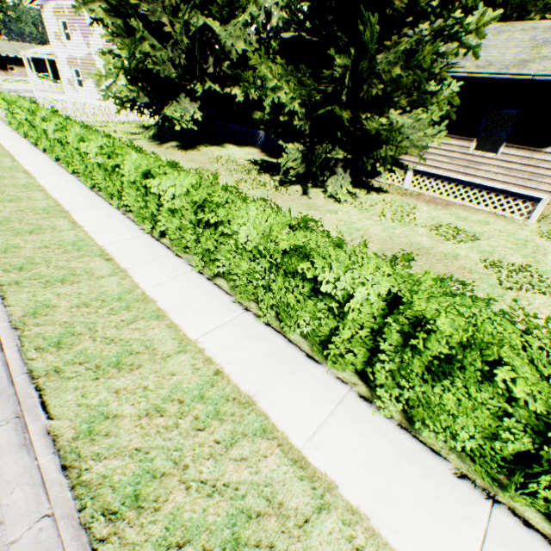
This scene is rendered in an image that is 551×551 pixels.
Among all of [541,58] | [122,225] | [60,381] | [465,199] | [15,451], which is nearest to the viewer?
[15,451]

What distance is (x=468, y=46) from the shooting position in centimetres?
798

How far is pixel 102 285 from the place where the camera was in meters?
5.38

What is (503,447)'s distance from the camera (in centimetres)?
282

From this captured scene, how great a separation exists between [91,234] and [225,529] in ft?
23.0

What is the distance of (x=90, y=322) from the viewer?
4574 millimetres

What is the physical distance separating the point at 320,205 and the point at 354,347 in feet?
24.8

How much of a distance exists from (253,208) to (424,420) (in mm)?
3712

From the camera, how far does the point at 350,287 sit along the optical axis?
11.7 ft

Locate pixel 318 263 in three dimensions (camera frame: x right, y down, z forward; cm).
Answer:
(56, -16, 361)

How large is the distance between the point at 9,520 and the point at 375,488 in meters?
3.61

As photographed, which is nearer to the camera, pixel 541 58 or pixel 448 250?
pixel 448 250

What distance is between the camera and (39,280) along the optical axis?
5367 mm

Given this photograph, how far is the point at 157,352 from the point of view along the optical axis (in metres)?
4.18

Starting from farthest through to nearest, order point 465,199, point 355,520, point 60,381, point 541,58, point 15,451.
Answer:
point 465,199 > point 541,58 > point 60,381 > point 15,451 > point 355,520

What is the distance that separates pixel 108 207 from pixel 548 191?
596 inches

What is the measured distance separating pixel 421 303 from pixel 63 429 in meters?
4.27

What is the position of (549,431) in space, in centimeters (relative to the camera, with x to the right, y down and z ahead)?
(248, 141, 249)

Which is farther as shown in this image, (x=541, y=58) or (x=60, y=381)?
(x=541, y=58)

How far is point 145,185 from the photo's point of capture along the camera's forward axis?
7047 mm

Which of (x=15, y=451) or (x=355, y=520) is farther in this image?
(x=15, y=451)

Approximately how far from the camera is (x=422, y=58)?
7398 mm

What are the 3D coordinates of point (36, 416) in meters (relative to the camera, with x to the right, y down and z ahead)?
(-2.85, 1.68, 3.29)
